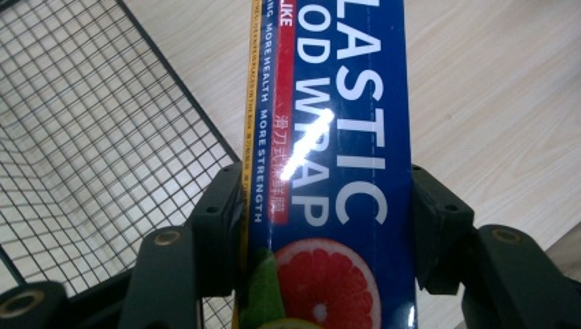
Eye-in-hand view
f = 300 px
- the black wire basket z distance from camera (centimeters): 26
